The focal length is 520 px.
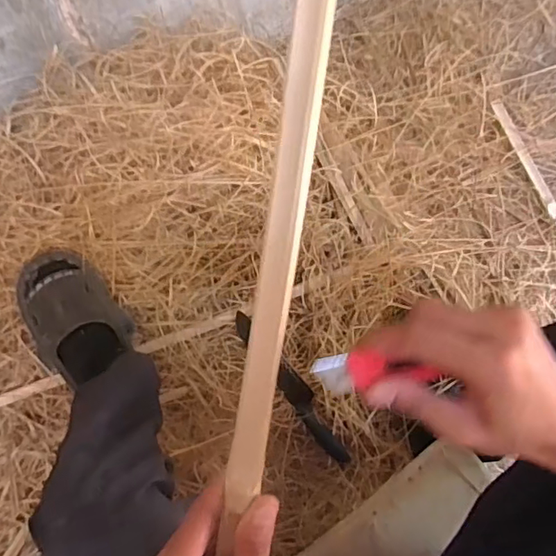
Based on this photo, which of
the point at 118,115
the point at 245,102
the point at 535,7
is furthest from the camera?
the point at 535,7

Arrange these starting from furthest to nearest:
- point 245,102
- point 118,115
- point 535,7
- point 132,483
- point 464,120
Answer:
point 535,7 → point 464,120 → point 245,102 → point 118,115 → point 132,483

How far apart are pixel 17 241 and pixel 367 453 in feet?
2.127

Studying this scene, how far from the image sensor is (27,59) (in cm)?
81.2

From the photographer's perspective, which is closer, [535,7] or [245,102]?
[245,102]

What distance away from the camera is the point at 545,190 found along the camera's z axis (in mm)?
1001

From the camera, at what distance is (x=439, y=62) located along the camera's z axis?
1.101m

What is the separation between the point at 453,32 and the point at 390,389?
1064mm

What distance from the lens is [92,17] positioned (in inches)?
32.76

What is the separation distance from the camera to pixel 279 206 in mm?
278

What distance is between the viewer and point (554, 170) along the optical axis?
1.033 meters

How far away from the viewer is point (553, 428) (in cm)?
29.4

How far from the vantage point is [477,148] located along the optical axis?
1.019 metres

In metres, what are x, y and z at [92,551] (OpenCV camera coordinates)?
(-0.128, 0.190, 0.348)

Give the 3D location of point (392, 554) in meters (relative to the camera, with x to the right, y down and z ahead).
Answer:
(0.144, 0.351, 0.616)

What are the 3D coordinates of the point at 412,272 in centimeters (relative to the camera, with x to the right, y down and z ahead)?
(22.7, -0.6, 86.7)

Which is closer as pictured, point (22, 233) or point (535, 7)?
point (22, 233)

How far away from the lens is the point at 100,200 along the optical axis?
2.690 ft

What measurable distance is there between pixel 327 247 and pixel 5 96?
0.541 m

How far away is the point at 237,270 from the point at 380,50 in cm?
58.5

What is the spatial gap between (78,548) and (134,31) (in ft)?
2.592

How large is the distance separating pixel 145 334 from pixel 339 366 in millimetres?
645

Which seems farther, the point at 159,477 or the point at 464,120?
the point at 464,120
